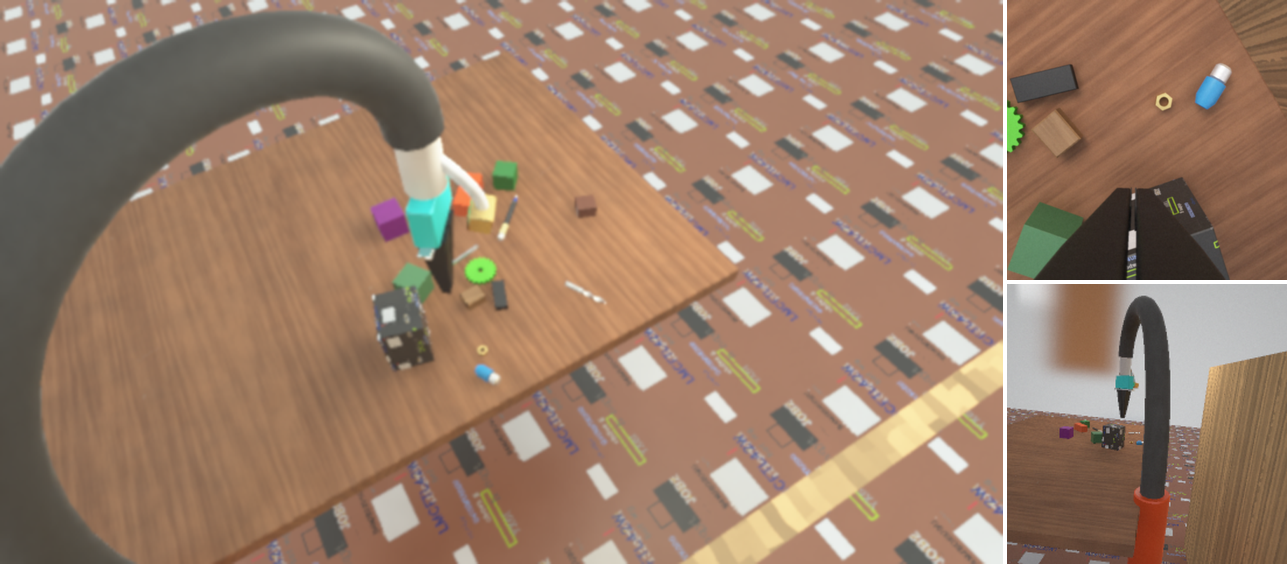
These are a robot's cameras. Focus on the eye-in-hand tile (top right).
* **greater camera distance (the block located at (1042, 238), the surface at (1099, 191)):** the surface at (1099, 191)
* **the plug located at (1212, 86) distance from viewpoint:** 22.7 cm
* **Distance (the block located at (1042, 238), the surface at (1181, 174)):** 12.8 cm
* **measured distance the plug located at (1212, 86) to the nut located at (1168, 102):** 3.7 cm
* **the nut located at (1168, 102) depth:** 23.8 cm
